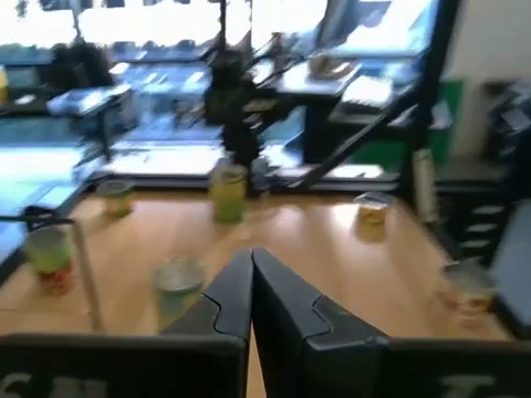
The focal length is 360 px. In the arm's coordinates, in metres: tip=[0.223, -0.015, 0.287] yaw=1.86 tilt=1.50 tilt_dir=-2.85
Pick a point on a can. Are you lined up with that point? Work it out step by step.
Can: pixel (178, 275)
Spot straight below the gripper: below the picture
Offset right in the picture ≈ -0.054 m
Offset up in the picture ≈ 0.262 m
Picture right, in the arm's axes = (cos(yaw), sin(yaw)) = (cos(1.86), sin(1.86)) = (-0.285, 0.958)
Picture up, in the arm's axes = (-sin(yaw), cos(yaw)) = (-0.958, -0.285)
Move = offset right × picture right + offset up × picture up = -0.054 × (-0.285, 0.958) + 0.262 × (-0.958, -0.285) = (-0.236, -0.126) m
Goal = tip + move = (0.223, -0.015) + (-0.236, -0.126) = (-0.013, -0.141) m
Length of the move = √((-0.236)² + (-0.126)²) = 0.268 m
Lined up (within 0.02 m)? 0.268 ≥ 0.02, so no
